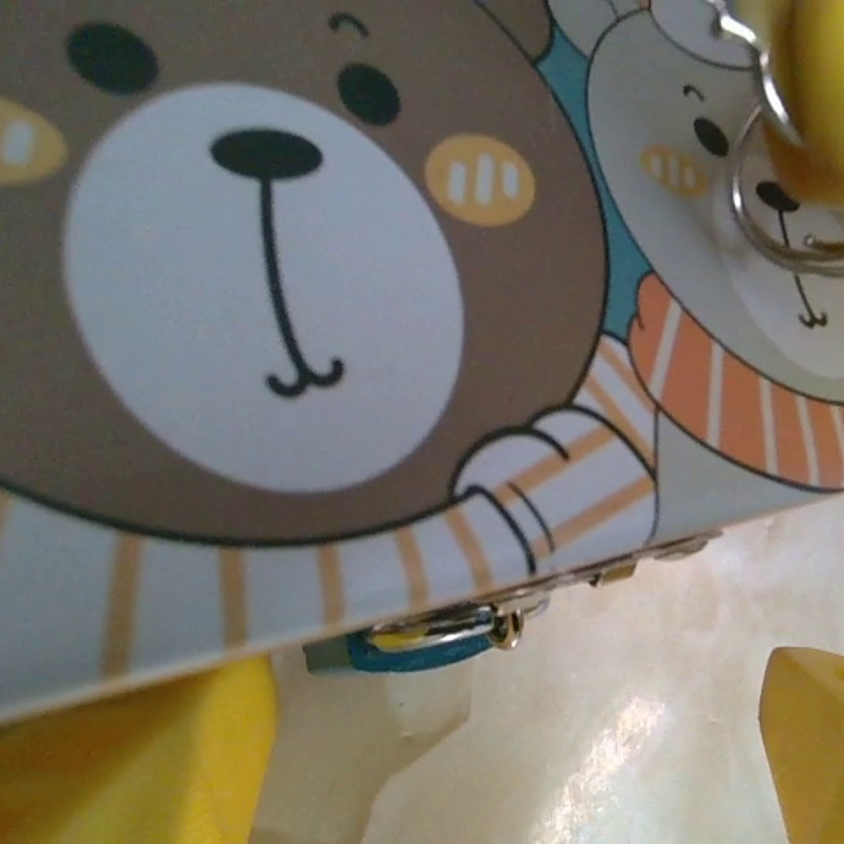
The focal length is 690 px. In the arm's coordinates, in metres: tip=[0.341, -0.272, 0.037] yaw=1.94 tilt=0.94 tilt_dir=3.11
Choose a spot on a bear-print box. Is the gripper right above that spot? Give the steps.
Bear-print box: pixel (278, 299)
Spot straight below the gripper: (454, 684)
Error right in the picture ≈ -0.043 m
Error up in the picture ≈ 0.018 m
Picture right, in the arm's axes = (cos(yaw), sin(yaw)) = (cos(1.94), sin(1.94)) = (-0.361, 0.933)
Picture up, in the arm's axes = (-sin(yaw), cos(yaw)) = (-0.933, -0.361)
Move = error right × picture right + error up × picture up = -0.043 × (-0.361, 0.933) + 0.018 × (-0.933, -0.361) = (-0.001, -0.047) m
Goal = tip + move = (0.341, -0.272) + (-0.001, -0.047) = (0.340, -0.319) m
Distance to move = √((-0.001)² + (-0.047)²) = 0.047 m
Lined up (within 0.02 m)? 0.047 ≥ 0.02, so no
